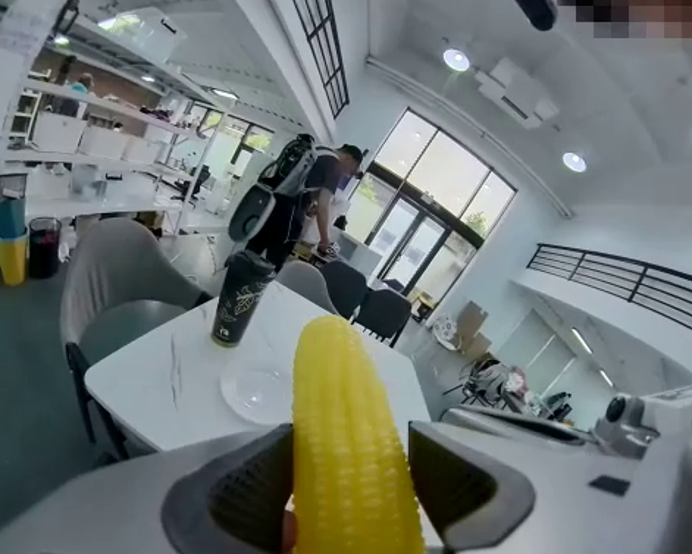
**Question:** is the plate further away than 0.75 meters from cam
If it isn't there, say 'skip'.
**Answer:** nope

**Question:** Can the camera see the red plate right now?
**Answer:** nope

